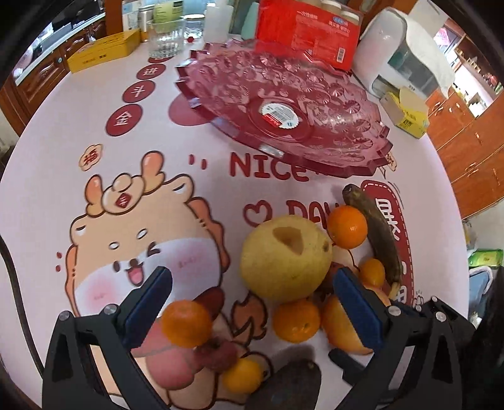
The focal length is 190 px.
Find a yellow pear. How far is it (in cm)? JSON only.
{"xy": [287, 254], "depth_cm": 12.4}
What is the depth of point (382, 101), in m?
0.372
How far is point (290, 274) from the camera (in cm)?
12.1
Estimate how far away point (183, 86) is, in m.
0.141
